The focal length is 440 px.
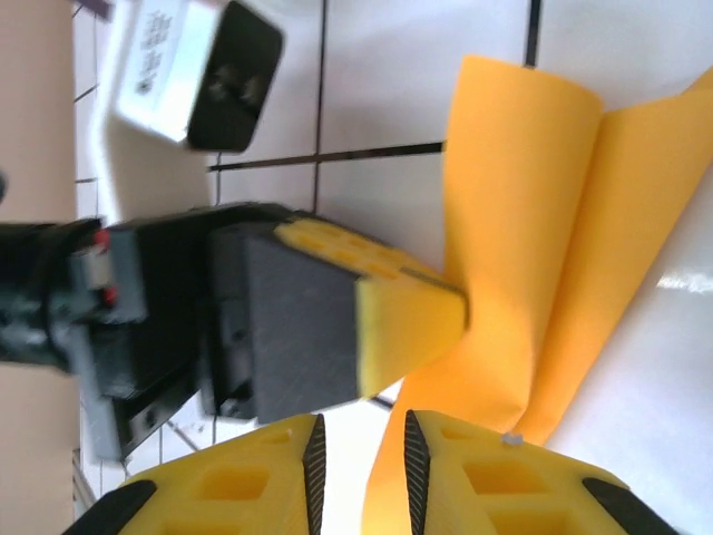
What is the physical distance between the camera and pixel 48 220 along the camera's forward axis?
57.8 cm

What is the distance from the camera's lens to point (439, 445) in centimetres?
7.3

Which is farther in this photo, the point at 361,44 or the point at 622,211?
the point at 361,44

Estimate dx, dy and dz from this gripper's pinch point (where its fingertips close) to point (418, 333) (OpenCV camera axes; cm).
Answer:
(1.6, -1.7, 3.4)

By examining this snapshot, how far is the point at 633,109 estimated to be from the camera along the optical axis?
0.109m

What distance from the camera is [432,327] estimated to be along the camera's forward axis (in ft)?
0.426

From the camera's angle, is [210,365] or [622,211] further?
[210,365]

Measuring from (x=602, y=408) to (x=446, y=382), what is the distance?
0.045m

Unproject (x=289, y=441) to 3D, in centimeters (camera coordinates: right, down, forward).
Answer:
(-1.2, 2.9, 7.5)

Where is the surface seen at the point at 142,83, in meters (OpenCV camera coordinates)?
(-0.059, -0.052, 0.119)

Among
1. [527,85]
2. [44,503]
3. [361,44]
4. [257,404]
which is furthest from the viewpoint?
[44,503]

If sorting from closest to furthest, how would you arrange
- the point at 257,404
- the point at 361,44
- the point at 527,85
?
the point at 527,85, the point at 257,404, the point at 361,44

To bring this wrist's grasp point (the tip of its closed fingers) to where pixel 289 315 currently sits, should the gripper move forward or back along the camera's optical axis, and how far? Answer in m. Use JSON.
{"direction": "forward", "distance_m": 0.029}

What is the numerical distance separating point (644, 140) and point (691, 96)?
0.012 meters

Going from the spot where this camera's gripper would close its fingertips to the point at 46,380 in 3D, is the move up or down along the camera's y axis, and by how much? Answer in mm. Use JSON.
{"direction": "down", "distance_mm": 115}

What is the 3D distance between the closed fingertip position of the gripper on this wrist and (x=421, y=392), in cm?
6.0

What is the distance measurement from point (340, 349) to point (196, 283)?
0.047 metres

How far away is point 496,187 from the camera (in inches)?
4.61

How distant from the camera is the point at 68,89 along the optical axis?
0.571 metres

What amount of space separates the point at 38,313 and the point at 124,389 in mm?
55

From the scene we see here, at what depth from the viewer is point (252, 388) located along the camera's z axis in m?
0.131

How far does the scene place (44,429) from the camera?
24.16 inches

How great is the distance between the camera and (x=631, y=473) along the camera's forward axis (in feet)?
0.376

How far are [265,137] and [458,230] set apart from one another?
0.473 ft

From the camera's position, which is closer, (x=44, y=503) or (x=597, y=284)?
(x=597, y=284)

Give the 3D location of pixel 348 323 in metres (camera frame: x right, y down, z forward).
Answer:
(-0.002, 0.014, 0.119)

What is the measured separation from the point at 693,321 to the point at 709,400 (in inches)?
0.73
